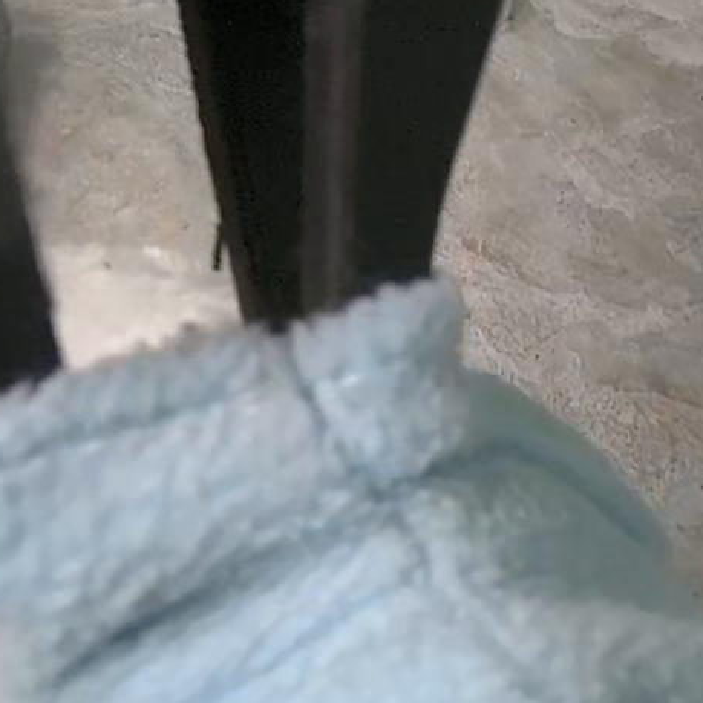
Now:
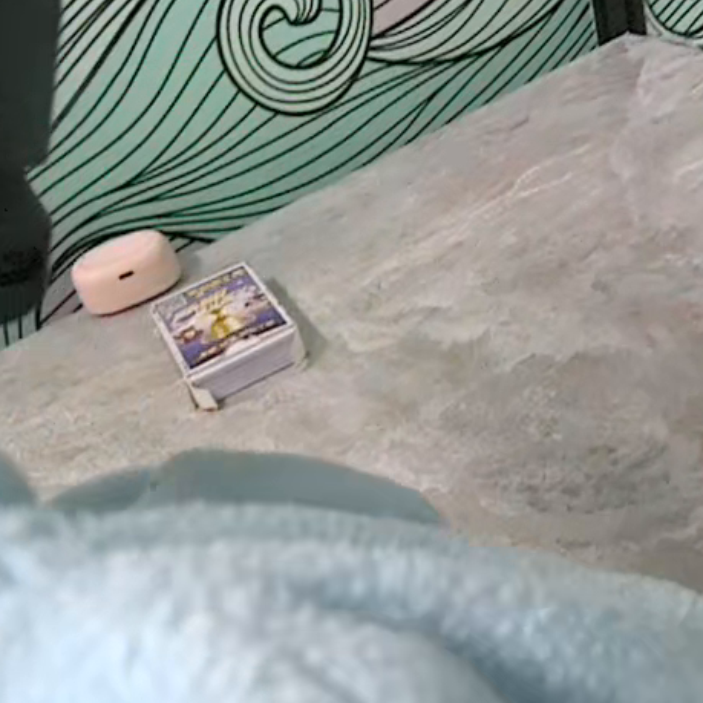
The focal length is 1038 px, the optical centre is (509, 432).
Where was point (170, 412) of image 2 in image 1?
hidden
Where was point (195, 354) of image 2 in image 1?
out of view
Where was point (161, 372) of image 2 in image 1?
out of view
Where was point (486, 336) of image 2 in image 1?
out of view
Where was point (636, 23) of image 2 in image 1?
out of view
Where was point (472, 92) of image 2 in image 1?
out of view
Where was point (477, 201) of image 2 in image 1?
out of view
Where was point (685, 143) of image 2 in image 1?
out of view
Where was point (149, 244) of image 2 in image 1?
out of view
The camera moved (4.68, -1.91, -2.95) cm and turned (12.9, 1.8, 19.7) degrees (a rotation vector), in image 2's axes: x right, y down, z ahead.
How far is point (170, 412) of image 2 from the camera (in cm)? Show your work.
Match in image 1: hidden, so can't triangulate
Depth by eye ~ 52.1 cm
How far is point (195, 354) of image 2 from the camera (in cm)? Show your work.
Match in image 1: out of view, so can't triangulate
Depth by eye ~ 52.1 cm
